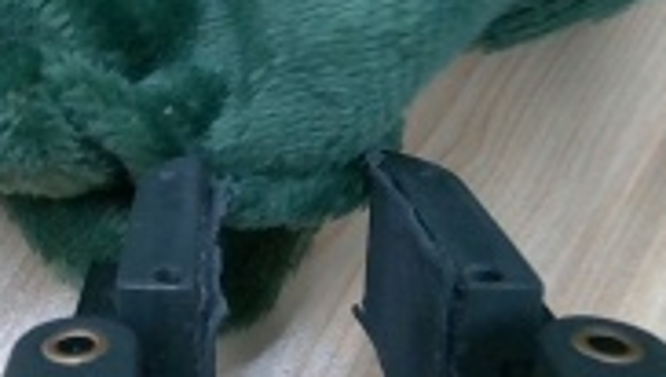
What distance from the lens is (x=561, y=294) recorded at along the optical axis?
0.464 feet

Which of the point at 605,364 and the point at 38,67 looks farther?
the point at 38,67

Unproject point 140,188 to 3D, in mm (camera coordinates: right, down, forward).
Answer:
(-21, 0, 85)

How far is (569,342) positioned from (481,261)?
0.41 inches

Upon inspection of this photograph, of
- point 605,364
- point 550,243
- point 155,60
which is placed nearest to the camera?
point 605,364

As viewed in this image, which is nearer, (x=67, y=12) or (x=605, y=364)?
(x=605, y=364)

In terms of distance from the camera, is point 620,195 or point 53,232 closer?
point 53,232

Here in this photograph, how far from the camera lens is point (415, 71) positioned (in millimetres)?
78

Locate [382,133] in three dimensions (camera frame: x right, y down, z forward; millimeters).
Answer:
(5, -6, 92)

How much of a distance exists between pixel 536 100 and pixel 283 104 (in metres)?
0.084

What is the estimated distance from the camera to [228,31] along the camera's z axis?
0.090 metres

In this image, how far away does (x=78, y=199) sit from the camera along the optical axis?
0.097m

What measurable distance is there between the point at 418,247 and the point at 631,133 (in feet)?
0.288

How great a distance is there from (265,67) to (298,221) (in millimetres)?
20

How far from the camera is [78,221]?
0.324ft

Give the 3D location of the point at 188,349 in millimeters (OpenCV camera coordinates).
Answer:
(-14, 15, 73)

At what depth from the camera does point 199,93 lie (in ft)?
0.292

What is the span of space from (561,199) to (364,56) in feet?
0.269

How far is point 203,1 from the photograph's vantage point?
0.329ft

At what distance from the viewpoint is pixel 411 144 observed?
0.149 metres

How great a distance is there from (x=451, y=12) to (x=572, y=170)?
86 mm

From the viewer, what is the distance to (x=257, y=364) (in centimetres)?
12.9

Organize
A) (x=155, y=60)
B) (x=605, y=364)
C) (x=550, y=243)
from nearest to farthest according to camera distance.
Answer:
(x=605, y=364) < (x=155, y=60) < (x=550, y=243)
